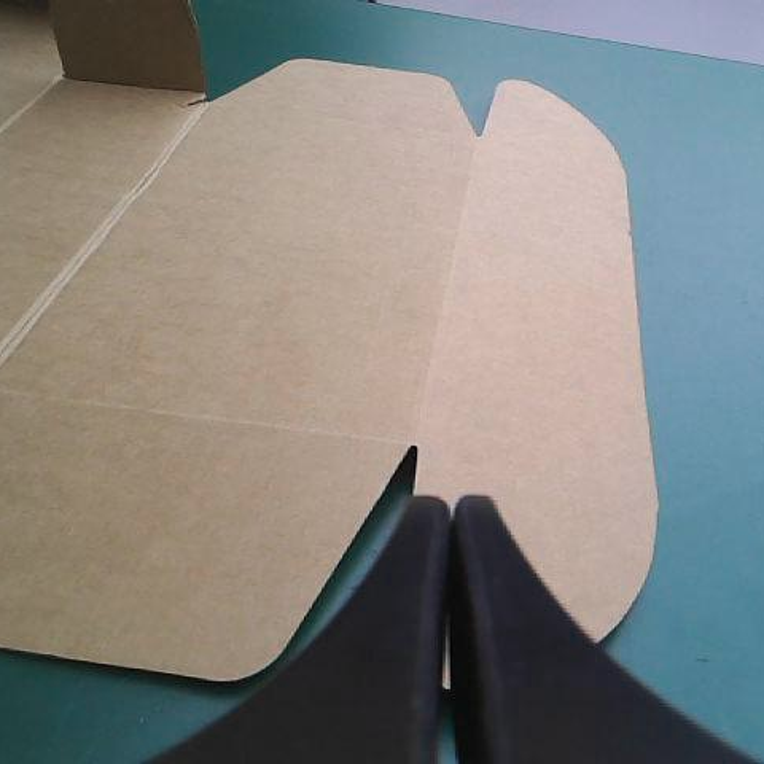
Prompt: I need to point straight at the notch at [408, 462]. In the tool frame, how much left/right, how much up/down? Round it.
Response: left 1 inch and down 3 inches

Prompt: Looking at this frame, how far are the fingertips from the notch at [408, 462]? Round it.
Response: 8 inches

